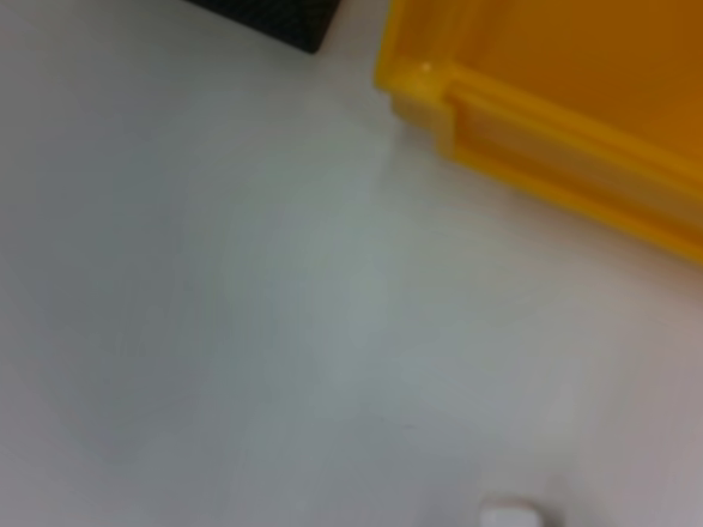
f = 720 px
> does the camera sit more than 9 centimetres from the spot at pixel column 659, row 286
Write 1 for yes and 0 for no.
1
> Give me the range from the camera to the spot at pixel column 16, row 388. I need it in cm. No need to be exact. Write numbers in words.
Twenty centimetres.
> What's the camera depth reading for the spot at pixel column 267, row 163, in cm? No need to be exact. Write numbers in words.
Twenty-one centimetres.
> How far is the spot at pixel column 288, row 277 from me, looking through this camera, in cm? No need to be exact. Write numbers in words.
Twenty centimetres.
